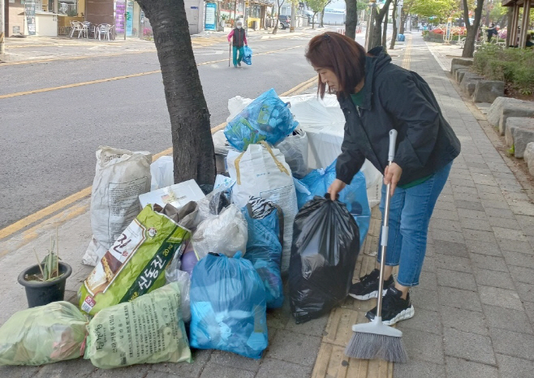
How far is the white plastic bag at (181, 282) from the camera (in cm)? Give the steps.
Endpoints: (178, 249), (185, 322)
True size ≈ 40.5 cm
Apparent size = √((185 − 178)² + (322 − 249)²) = 73 px
Focal length ≈ 540 px
Distance from the camera = focal length × true size / apparent size = 540 × 40.5 / 73 = 299.6 cm
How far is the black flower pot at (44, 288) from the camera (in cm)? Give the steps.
Endpoints: (18, 282), (72, 269)
True size ≈ 29.7 cm
Apparent size = √((72 − 18)² + (282 − 269)²) = 56 px
Distance from the camera = focal length × true size / apparent size = 540 × 29.7 / 56 = 286.4 cm
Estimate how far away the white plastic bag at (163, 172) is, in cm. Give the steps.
Endpoints: (161, 156), (161, 188)
True size ≈ 25.9 cm
Apparent size = 188 − 156 = 32 px
Distance from the camera = focal length × true size / apparent size = 540 × 25.9 / 32 = 437.1 cm
